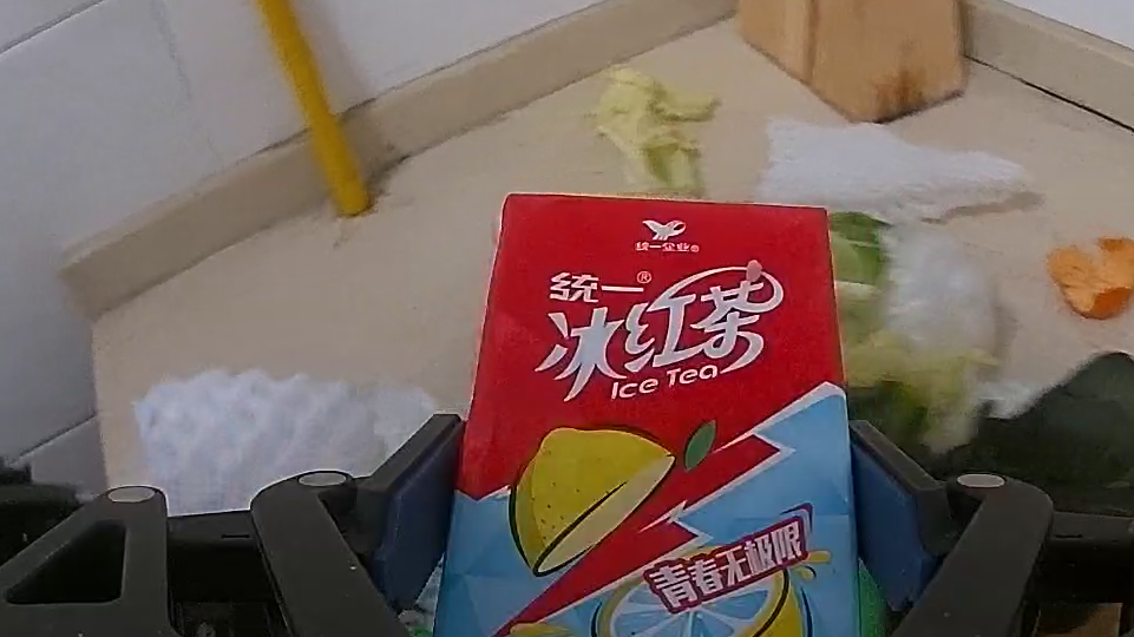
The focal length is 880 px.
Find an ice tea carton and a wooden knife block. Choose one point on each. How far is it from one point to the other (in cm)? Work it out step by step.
Ice tea carton: at (649, 520), depth ~ 11.2 cm
Wooden knife block: at (866, 35), depth ~ 46.2 cm
Offset across the image ~ 18.6 cm
Depth offset = 46.2 - 11.2 = 35.0 cm
Straight-line distance = sqrt(offset across the image**2 + depth offset**2) = sqrt(18.6**2 + 35.0**2) = 39.6 cm
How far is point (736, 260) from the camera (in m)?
0.139
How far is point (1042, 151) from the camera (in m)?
0.446
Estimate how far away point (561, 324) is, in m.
0.131
